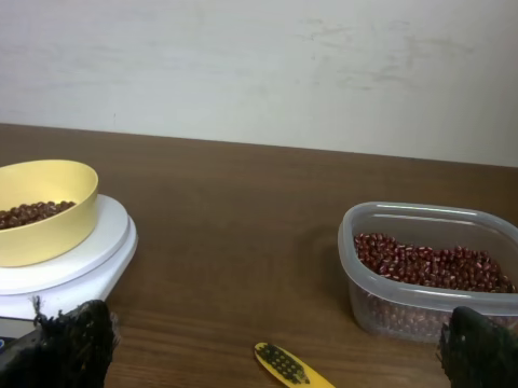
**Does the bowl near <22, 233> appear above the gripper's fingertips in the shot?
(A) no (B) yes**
(B) yes

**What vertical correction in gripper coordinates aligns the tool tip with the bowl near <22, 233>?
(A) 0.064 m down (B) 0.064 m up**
(A) 0.064 m down

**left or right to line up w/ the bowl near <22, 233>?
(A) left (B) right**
(A) left

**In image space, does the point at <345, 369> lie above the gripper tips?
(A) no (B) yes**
(A) no

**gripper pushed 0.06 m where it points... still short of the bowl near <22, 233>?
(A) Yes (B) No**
(A) Yes

